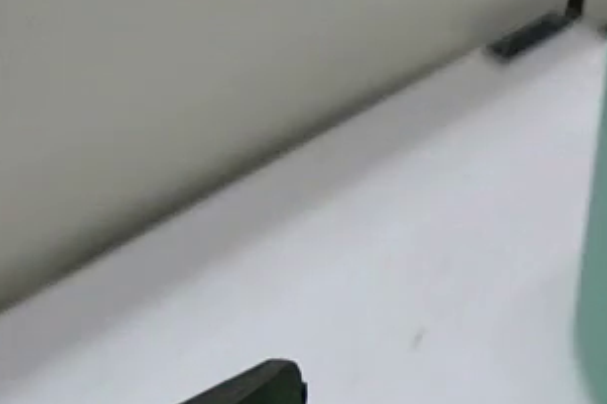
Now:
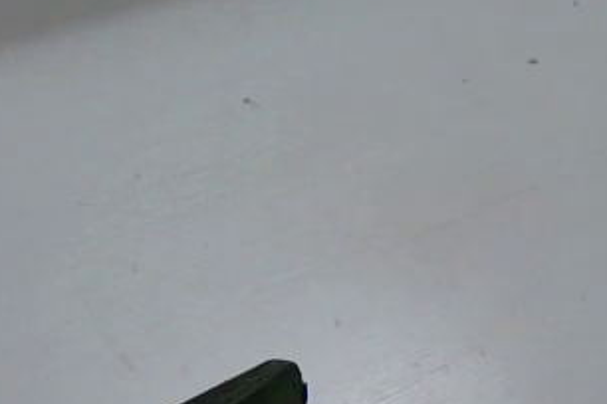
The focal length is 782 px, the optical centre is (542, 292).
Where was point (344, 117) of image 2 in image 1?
out of view
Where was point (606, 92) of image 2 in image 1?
[499, 344]
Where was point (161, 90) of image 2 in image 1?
out of view
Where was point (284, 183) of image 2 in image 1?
out of view
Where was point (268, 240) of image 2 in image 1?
out of view
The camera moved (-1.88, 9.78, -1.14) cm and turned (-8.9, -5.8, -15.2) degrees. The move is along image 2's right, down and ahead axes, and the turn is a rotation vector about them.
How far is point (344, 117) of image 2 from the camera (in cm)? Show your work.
Match in image 1: out of view, so can't triangulate
Estimated depth ~ 53.2 cm
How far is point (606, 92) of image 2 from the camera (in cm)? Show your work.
Match in image 1: (499, 344)
Lens distortion: small
Without the rotation = (499, 344) rotated by (8.9, 5.8, 15.2) degrees = (581, 221)
Parallax in y = 221 - 92 = 129 px
Pixels from centre = 221 - 292 = -71 px
Depth = (focal length * move down - pixels from centre * move ahead) / parallax = (782 * 9.78 - (-71) * (-1.14)) / 129 = (7647.96 - 80.94) / 129 = 7567.02 / 129 = 58.7 cm
